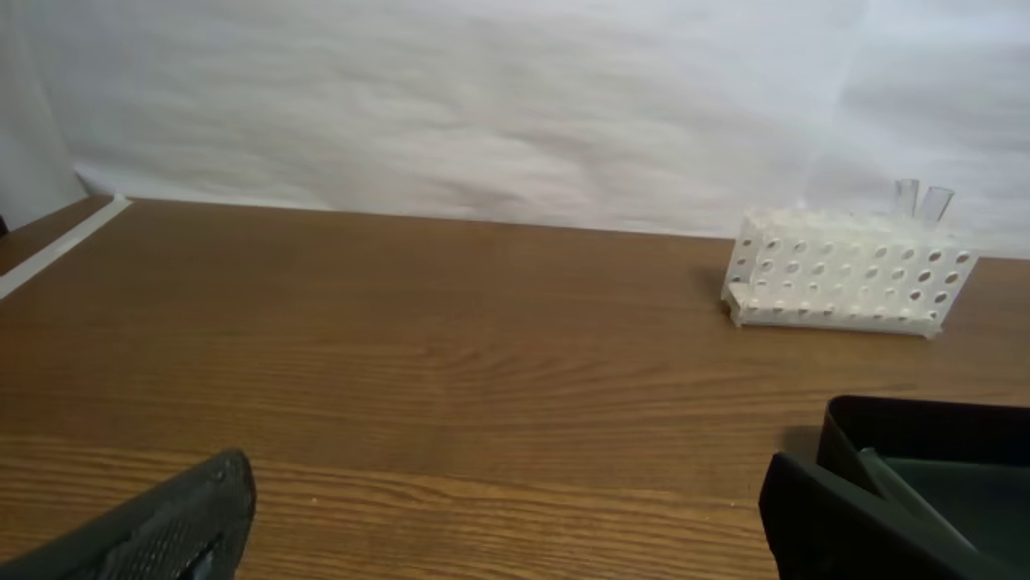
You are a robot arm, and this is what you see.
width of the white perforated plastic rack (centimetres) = 9.7
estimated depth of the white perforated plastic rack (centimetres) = 43.7
